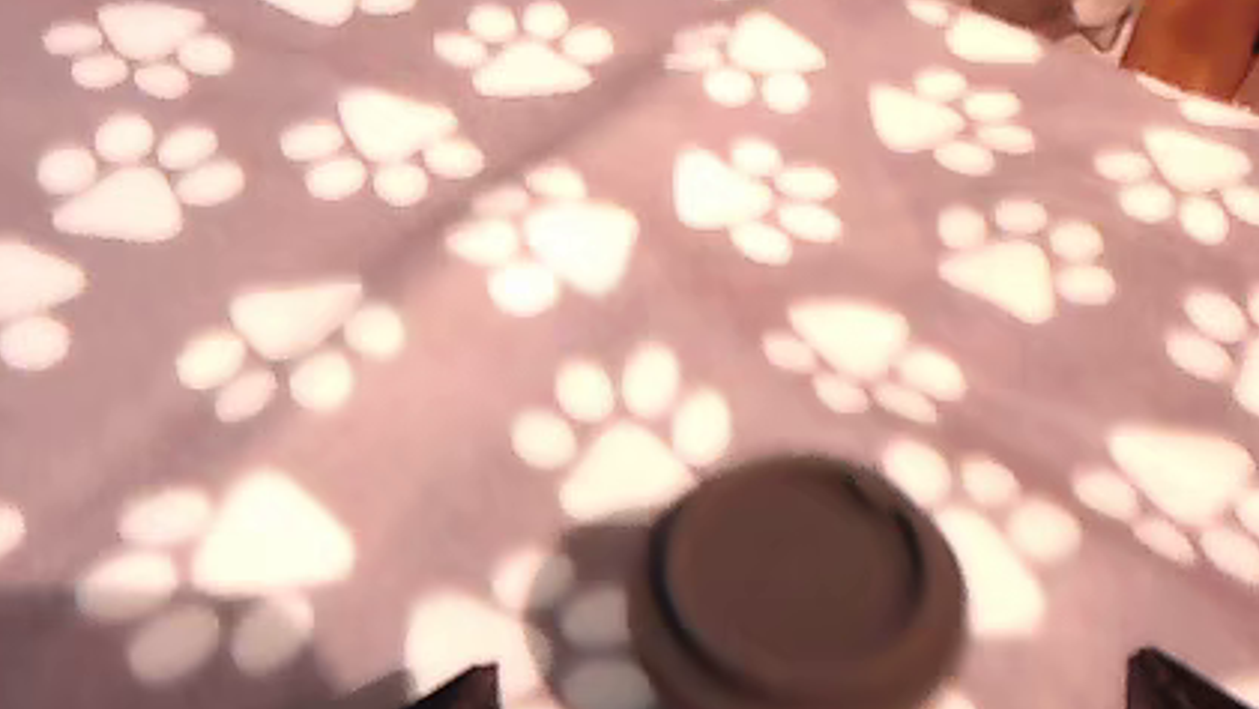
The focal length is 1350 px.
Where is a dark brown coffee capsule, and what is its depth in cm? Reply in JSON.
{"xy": [796, 635], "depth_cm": 13.2}
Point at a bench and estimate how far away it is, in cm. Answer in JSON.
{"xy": [237, 213], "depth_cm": 22.7}
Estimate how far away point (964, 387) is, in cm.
21.4
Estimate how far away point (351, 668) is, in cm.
17.0
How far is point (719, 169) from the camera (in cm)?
24.6
